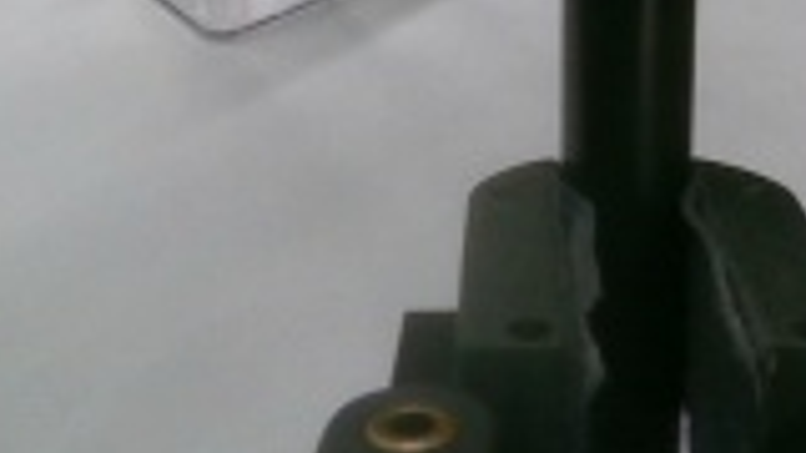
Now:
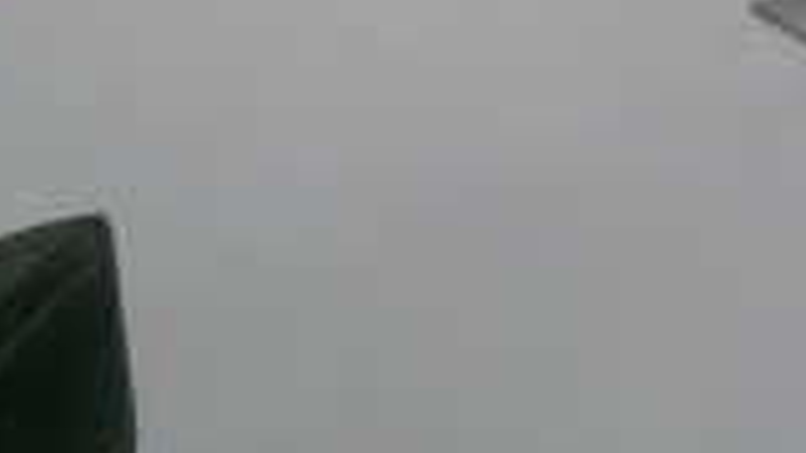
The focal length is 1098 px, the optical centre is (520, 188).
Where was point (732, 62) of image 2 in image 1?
[60, 60]
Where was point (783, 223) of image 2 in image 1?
[59, 361]
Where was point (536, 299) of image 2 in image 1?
out of view
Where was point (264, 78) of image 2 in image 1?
out of view
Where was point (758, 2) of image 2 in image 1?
out of view
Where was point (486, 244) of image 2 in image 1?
out of view
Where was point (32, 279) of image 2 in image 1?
on the gripper
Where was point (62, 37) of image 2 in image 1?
out of view
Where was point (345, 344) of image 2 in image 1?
out of view
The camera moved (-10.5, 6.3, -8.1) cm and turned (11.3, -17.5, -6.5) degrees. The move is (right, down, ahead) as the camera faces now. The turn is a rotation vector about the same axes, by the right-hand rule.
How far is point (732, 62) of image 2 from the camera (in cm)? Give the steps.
Match in image 1: (60, 60)
Lens distortion: small
Without the rotation = (60, 60) rotated by (-11.3, 17.5, 6.5) degrees = (425, 251)
Shift in x = 425 - 732 = -307 px
Pixels from centre = 425 - 520 = -95 px
Depth = (focal length * move right - pixels from centre * move ahead) / shift = (1098 * (-10.5) - (-95) * (-8.1)) / (-307) = (-11529 - 769.5) / (-307) = -12298.5 / (-307) = 40.1 cm
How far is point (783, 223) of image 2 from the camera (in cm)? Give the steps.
Match in image 1: (59, 361)
Lens distortion: small
Without the rotation = (59, 361) rotated by (-11.3, 17.5, 6.5) degrees = (379, 537)
Shift in x = 379 - 783 = -404 px
Pixels from centre = 379 - 520 = -141 px
Depth = (focal length * move right - pixels from centre * move ahead) / shift = (1098 * (-10.5) - (-141) * (-8.1)) / (-404) = (-11529 - 1142.1) / (-404) = -12671.1 / (-404) = 31.4 cm
